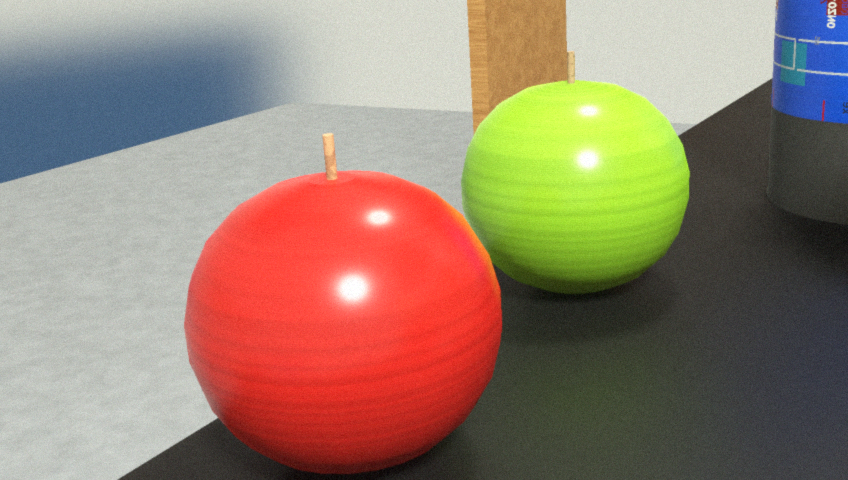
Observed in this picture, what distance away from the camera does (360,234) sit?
0.203 meters

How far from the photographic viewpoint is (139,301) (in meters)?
2.935

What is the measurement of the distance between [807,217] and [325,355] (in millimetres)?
266

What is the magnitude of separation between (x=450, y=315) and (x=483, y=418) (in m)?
0.057

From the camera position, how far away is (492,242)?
31.5 cm

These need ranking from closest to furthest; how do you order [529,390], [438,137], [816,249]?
[529,390], [816,249], [438,137]

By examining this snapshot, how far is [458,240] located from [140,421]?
2.125m

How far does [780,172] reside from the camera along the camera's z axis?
0.406 metres

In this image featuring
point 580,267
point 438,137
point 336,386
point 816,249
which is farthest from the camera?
point 438,137

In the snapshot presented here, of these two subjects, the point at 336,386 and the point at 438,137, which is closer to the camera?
the point at 336,386

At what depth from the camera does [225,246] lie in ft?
0.696

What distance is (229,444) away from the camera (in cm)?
24.9

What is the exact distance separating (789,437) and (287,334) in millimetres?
124

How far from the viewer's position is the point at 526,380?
0.272 metres

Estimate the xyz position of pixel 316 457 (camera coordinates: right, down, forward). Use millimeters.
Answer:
(-23, 47, 210)

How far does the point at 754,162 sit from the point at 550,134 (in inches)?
8.80

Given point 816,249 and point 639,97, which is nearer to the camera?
point 639,97

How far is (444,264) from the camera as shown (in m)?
0.208

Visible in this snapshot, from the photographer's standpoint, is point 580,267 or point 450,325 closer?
point 450,325

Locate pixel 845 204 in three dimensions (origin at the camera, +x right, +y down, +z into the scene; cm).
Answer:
(16.4, -1.4, 38.1)

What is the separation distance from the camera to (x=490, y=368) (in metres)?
0.224

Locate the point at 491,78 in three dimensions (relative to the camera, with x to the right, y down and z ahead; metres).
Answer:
(0.129, -0.310, 1.876)
